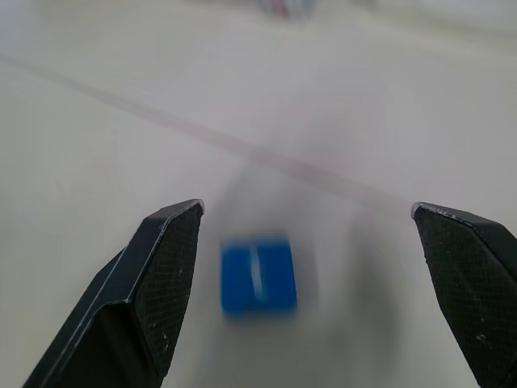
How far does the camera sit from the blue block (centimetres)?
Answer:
Approximately 11.6 centimeters
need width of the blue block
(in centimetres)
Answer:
Approximately 2.7 centimeters
